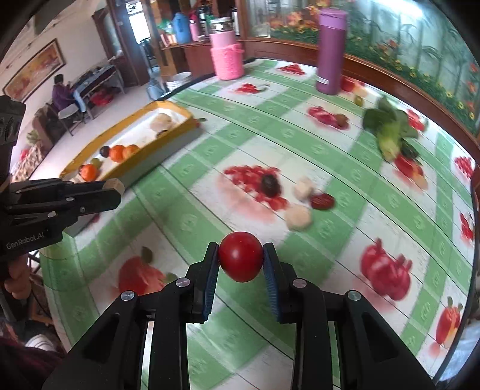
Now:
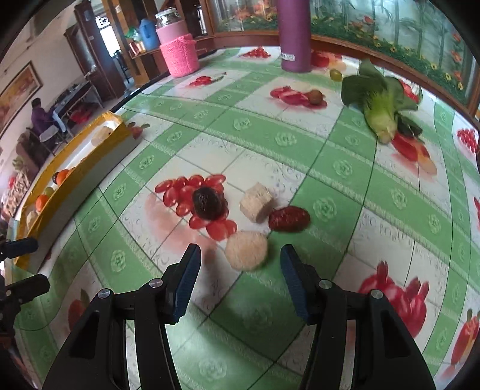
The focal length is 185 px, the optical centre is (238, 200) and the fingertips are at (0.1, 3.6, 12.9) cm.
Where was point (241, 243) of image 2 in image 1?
[296, 211]
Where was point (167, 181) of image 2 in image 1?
[234, 166]
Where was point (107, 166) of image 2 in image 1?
[173, 148]
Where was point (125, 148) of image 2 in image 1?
[190, 136]
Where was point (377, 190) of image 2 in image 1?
[378, 192]
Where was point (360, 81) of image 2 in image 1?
[377, 113]
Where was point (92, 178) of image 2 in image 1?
[158, 156]
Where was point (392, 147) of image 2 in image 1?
[393, 165]
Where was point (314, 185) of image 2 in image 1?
[337, 183]
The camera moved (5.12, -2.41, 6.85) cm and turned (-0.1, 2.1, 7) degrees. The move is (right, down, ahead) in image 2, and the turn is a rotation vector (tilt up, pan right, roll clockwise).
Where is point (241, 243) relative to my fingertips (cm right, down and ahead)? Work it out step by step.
Match in image 1: (296, 211)
Lens distortion: small
With the camera's turn undone = (296, 211) rotated by (0.1, -2.1, -7) degrees = (290, 204)
Parallax in x = 290 − 241 = 49 px
Pixels from centre = 290 − 238 = 52 px
Depth = (focal length × move right − pixels from centre × move ahead) / parallax = (185 × 5.12 − 52 × 6.85) / 49 = (947.2 − 356.2) / 49 = 591 / 49 = 12.1 cm
Right of the camera = (x − centre x) × depth / focal length = (241 − 238) × 12.1 / 185 = 0.2 cm
Down from the camera = (y − centre y) × depth / focal length = (243 − 200) × 12.1 / 185 = 2.8 cm
Offset = (right, down, depth) − fingertips = (0.2, 2.8, 12.1) − (0.1, 3.6, 12.9) = (0.1, -0.8, -0.8) cm
If I closed now, would that point be between the fingertips? yes
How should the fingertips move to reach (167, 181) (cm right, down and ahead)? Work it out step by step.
Match in image 1: (234, 166)
Lens distortion: too large to triangulate
Estimated depth ≈ 17.8 cm
Right of the camera ≈ -7.2 cm
Down from the camera ≈ -2.0 cm
Offset = (right, down, depth) − fingertips = (-7.2, -2.0, 17.8) − (0.1, 3.6, 12.9) = (-7.3, -5.6, 4.9) cm
If I closed now, would that point be between the fingertips? no
